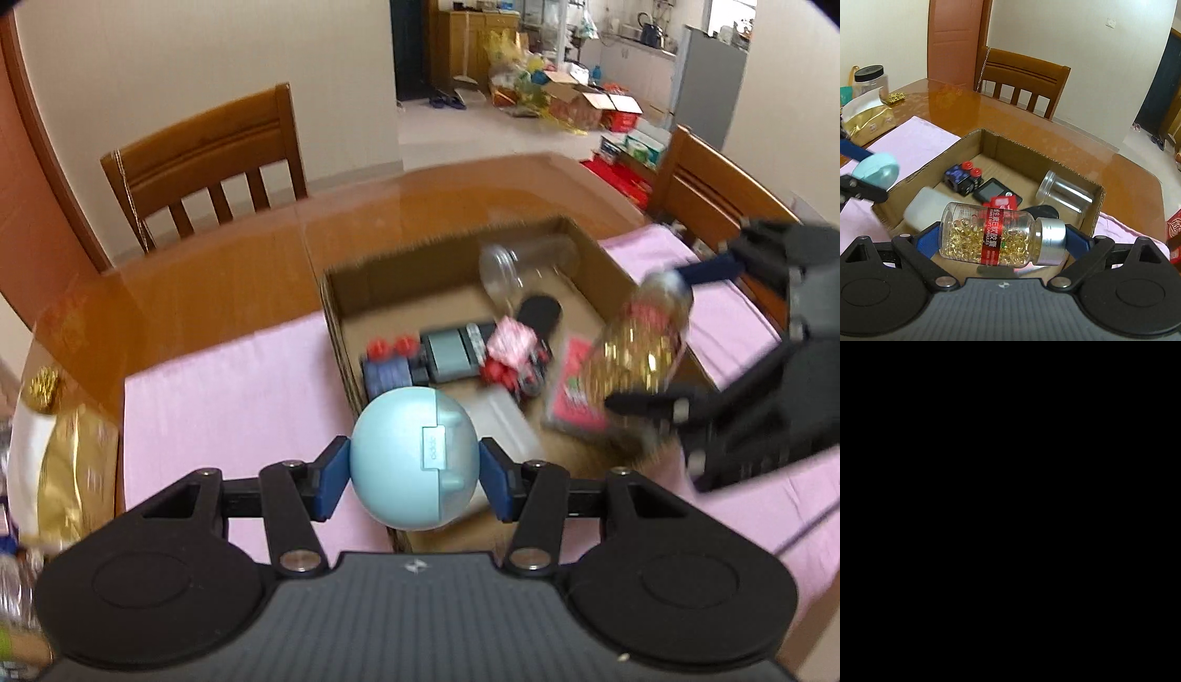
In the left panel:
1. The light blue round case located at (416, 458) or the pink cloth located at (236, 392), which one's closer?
The light blue round case sits closer.
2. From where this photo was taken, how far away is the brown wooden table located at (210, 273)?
About 43.9 cm.
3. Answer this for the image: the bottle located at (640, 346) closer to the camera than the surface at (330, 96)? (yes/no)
yes
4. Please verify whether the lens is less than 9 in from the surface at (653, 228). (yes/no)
no
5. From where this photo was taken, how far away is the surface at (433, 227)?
Roughly 47.1 cm.
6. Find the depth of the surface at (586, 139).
Close to 251.3 cm.
